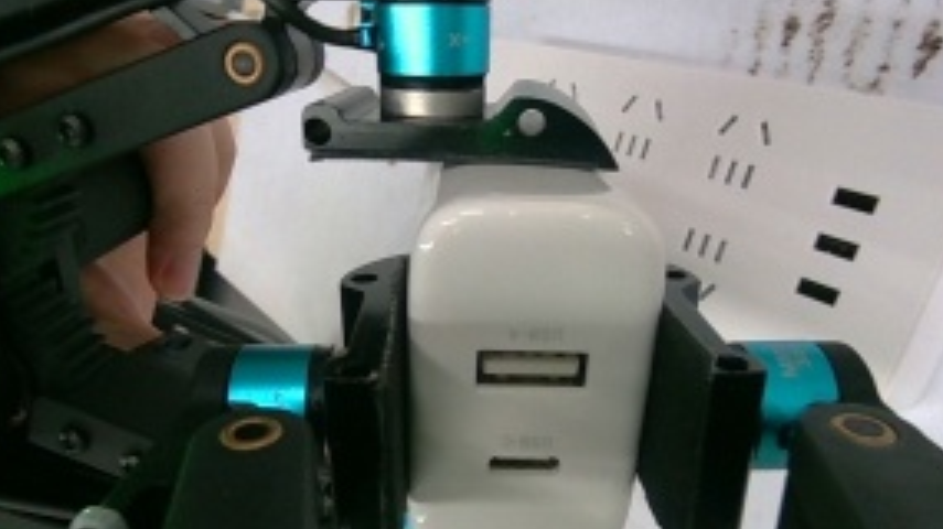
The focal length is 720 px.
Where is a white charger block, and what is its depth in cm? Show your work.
Location: (537, 266)
Edges: (411, 365), (650, 365)
Span in the image = 650 - 411 = 239 px
True span: about 3.1 cm
Depth = focal length * true span / span in the image = 720 * 3.1 / 239 = 9.3 cm
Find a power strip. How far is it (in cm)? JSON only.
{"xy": [825, 196], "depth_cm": 21.0}
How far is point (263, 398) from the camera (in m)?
0.09
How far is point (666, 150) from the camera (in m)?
0.25
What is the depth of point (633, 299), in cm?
9.0
